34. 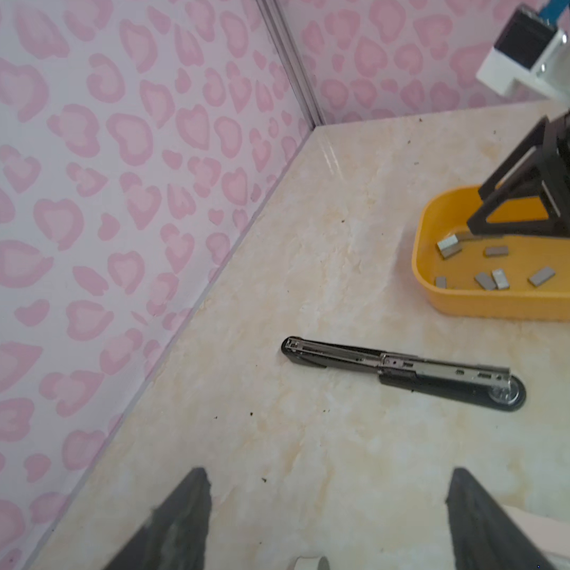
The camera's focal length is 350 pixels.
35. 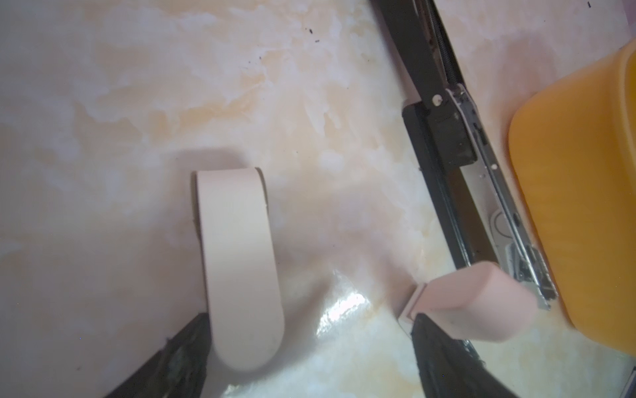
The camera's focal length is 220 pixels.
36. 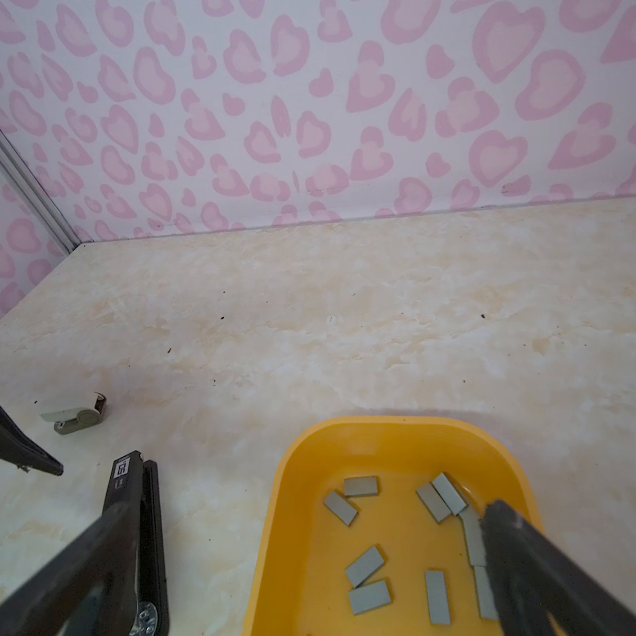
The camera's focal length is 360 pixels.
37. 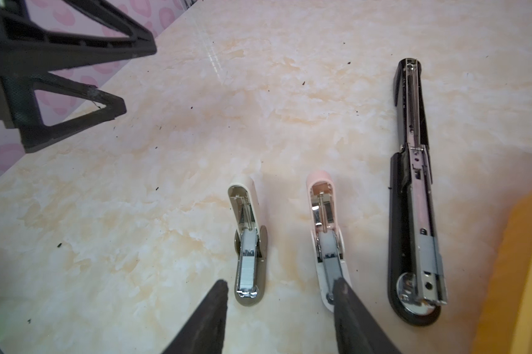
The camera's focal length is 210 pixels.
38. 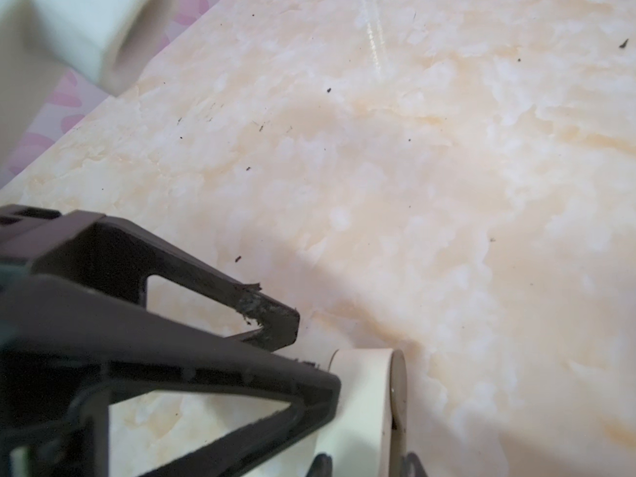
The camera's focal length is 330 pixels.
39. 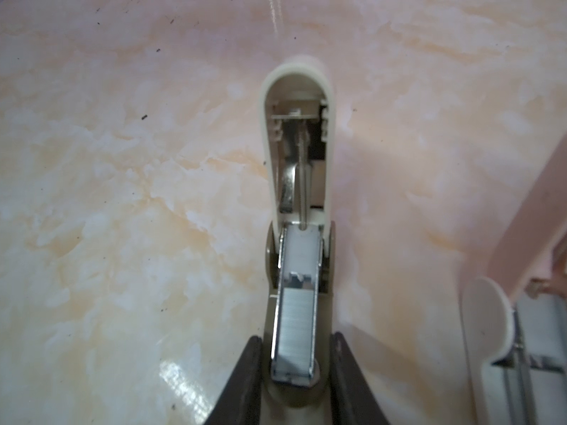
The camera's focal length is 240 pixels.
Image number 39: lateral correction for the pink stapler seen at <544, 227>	Right
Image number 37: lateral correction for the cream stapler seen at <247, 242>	Left
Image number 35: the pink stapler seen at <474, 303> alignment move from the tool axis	0.06 m right, 0.02 m up
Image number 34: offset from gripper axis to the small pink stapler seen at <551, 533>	0.17 m right, 0.19 m down
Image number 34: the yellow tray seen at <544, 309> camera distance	0.37 m
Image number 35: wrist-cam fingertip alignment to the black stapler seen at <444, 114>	0.08 m right, 0.07 m up
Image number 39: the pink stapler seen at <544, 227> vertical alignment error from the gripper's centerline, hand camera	0.05 m up
